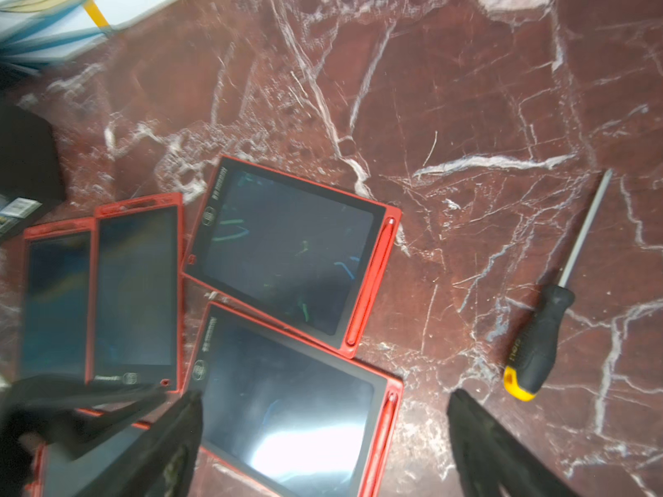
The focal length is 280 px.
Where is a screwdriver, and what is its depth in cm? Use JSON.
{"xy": [543, 339], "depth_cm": 21.2}
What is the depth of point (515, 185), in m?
0.249
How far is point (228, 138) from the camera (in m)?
0.342
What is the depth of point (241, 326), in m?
0.307
